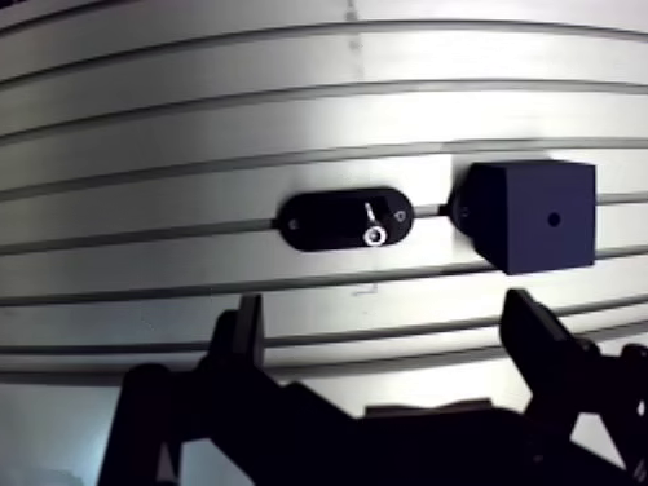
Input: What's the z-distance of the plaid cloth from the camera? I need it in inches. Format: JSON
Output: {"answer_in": null}
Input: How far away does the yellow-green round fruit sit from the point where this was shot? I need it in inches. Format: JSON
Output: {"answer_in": null}
Input: How far is the blue cube from where the picture was taken? I need it in inches. Format: JSON
Output: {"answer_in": 12.6}
